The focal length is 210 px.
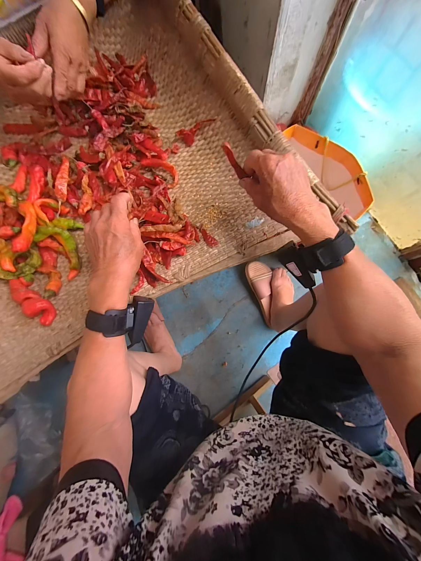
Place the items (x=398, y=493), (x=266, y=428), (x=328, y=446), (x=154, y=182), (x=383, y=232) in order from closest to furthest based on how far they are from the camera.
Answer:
(x=398, y=493) → (x=328, y=446) → (x=266, y=428) → (x=154, y=182) → (x=383, y=232)

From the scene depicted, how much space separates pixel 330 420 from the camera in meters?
0.333

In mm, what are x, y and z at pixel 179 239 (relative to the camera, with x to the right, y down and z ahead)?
(-55, -73, 375)

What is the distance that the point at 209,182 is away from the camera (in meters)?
0.421

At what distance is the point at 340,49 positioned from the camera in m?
0.593

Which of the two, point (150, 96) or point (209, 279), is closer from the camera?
point (150, 96)

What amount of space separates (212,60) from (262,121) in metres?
0.145

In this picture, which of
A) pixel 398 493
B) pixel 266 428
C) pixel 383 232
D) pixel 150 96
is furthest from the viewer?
pixel 383 232

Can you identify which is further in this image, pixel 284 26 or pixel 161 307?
pixel 161 307

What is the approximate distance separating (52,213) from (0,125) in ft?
0.926

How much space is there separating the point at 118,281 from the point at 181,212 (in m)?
0.198

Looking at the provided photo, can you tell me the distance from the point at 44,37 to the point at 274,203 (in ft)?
1.480

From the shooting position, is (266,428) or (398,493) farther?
(266,428)

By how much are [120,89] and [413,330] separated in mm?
654

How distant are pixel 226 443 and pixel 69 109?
702 mm

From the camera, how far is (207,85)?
401 millimetres

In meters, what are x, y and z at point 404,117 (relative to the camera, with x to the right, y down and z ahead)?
(0.503, -0.423, 0.552)

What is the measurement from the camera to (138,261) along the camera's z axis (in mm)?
310

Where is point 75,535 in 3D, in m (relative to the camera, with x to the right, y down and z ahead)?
(-0.107, 0.202, 0.168)

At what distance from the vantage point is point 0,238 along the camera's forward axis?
1.257 feet

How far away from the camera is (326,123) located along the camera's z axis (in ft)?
2.467

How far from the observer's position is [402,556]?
0.129 metres

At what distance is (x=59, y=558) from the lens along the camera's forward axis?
0.511 feet
